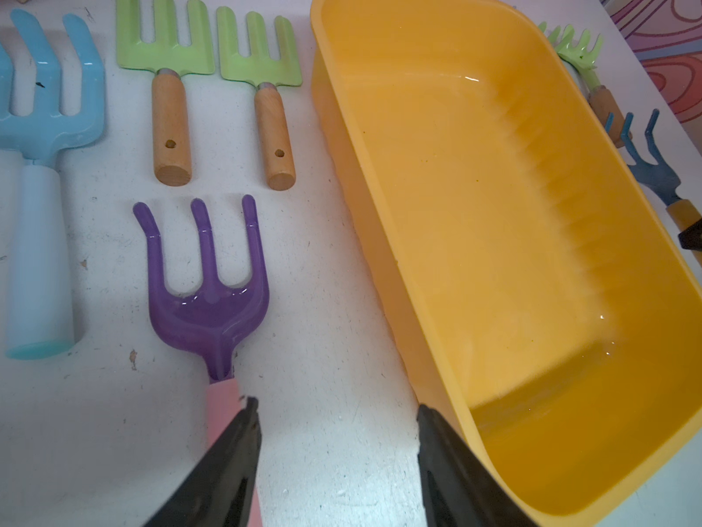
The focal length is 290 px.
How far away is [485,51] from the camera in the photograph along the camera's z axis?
0.31 metres

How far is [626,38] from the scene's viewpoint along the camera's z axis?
1.996 feet

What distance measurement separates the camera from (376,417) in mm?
198

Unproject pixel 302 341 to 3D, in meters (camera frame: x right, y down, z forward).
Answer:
(-0.033, 0.049, 0.198)

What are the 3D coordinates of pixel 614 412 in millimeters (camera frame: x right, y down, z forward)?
(188, 100, 224)

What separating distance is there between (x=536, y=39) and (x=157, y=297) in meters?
0.40

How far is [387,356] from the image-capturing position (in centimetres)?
21.3

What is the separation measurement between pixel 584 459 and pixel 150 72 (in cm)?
39.2

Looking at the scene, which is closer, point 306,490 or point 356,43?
point 306,490

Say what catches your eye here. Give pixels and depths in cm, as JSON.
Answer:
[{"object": "purple rake", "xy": [207, 297], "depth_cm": 18.0}]

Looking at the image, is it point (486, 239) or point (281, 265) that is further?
point (486, 239)

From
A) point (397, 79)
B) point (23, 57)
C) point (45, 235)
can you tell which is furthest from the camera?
point (397, 79)

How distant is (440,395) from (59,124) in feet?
0.92

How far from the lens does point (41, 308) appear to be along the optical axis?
0.459 ft

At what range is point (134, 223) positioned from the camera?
18.5 cm

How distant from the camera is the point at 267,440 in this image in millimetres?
173

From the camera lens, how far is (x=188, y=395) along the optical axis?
6.57 inches

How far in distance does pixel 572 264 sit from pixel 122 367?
0.37 meters
